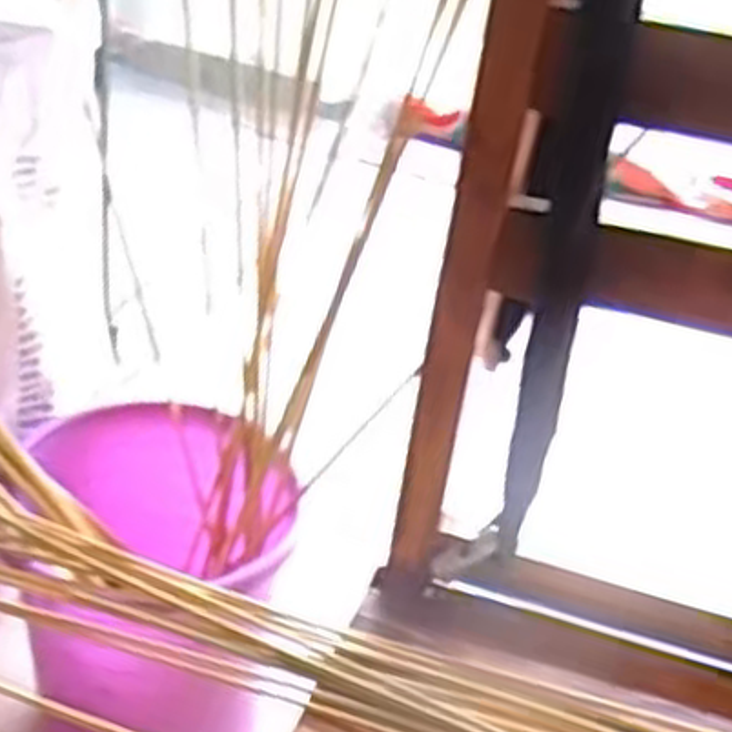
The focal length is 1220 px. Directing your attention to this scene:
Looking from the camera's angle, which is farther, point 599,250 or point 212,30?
point 212,30

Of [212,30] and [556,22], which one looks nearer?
[556,22]

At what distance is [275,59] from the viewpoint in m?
1.041

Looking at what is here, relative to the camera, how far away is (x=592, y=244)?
2.016 ft

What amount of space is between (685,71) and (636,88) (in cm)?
2.4

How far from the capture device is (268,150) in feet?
3.425

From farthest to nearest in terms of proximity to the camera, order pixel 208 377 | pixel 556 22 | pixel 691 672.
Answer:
pixel 208 377
pixel 691 672
pixel 556 22

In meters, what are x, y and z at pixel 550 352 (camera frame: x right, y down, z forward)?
(0.097, -0.007, 0.646)

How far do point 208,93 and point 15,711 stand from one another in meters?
0.598

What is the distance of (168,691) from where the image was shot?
1005 mm

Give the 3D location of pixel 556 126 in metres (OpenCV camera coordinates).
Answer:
(0.091, -0.114, 0.590)

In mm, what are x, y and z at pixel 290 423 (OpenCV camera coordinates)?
(-64, 49, 1033)

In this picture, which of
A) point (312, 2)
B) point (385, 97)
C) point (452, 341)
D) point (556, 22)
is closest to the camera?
point (556, 22)

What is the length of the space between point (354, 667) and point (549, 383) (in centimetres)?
18.9

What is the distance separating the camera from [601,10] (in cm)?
55.5

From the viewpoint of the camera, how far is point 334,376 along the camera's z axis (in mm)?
1023

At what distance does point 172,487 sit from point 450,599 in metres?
0.417

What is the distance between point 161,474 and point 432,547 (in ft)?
1.404

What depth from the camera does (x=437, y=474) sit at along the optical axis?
0.705 m

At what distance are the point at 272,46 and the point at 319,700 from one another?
1.951 ft

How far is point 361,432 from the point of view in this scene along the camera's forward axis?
103.1 cm

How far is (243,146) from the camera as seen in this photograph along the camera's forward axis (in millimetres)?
1059

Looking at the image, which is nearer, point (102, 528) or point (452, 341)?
point (452, 341)
